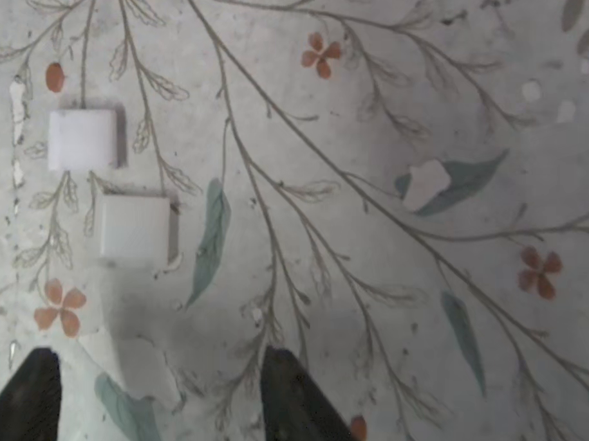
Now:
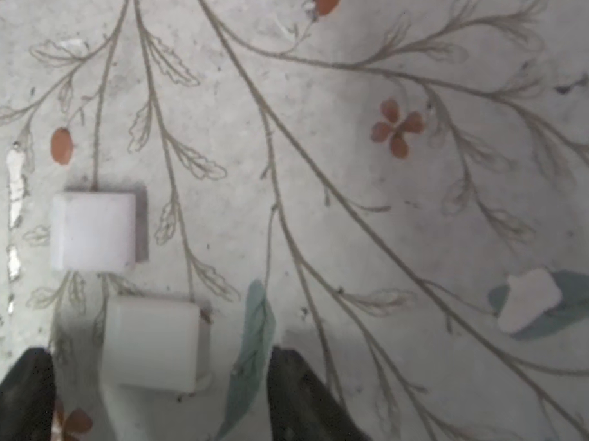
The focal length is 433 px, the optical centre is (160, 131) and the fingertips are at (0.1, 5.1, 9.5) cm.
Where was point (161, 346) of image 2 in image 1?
[140, 234]
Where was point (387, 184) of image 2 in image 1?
[315, 99]
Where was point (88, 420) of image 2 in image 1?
[82, 296]
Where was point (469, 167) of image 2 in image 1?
[378, 83]
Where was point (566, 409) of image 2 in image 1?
[456, 267]
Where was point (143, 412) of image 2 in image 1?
[127, 288]
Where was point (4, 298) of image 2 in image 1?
[10, 202]
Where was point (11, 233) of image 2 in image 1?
[15, 149]
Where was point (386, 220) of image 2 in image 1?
[315, 127]
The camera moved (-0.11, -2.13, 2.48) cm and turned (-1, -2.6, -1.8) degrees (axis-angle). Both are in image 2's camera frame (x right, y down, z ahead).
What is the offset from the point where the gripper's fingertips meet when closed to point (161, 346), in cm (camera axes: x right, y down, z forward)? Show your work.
Same point in image 1: (140, 234)
Lens distortion: small
Without the rotation = (140, 234) rotated by (1, 2.6, 1.8) degrees = (157, 226)
Parallax in y = 226 - 346 = -120 px
Pixels from centre = 226 - 131 = 95 px
Depth = (focal length · move down - pixels from centre · move ahead) / parallax = (433 · (-2.13) - 95 · 2.48) / (-120) = (-922.29 - 235.6) / (-120) = -1157.89 / (-120) = 9.6 cm
Right of the camera ≈ 0.0 cm
Down from the camera ≈ 4.5 cm
From the fingertips = (right, down, depth) - fingertips = (0.0, 4.5, 9.6) - (0.1, 5.1, 9.5) = (-0.1, -0.6, 0.1) cm
Would closing now pinch that exact spot? yes
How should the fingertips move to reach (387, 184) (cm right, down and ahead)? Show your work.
Same point in image 1: (315, 99)
Lens distortion: small
Without the rotation = (315, 99) rotated by (1, 2.6, 1.8) degrees = (339, 96)
Parallax in y = 96 - 184 = -88 px
Pixels from centre = 96 - 131 = -35 px
Depth = (focal length · move down - pixels from centre · move ahead) / parallax = (433 · (-2.13) - (-35) · 2.48) / (-88) = (-922.29 - (-86.8)) / (-88) = -835.49 / (-88) = 9.5 cm
Right of the camera = (x - centre x) · depth / focal length = (387 - 160) · 9.5 / 433 = 5.0 cm
Down from the camera = (y - centre y) · depth / focal length = (184 - 131) · 9.5 / 433 = 1.2 cm
From the fingertips = (right, down, depth) - fingertips = (5.0, 1.2, 9.5) - (0.1, 5.1, 9.5) = (4.9, -3.9, 0.0) cm
Would closing now pinch that exact spot? no
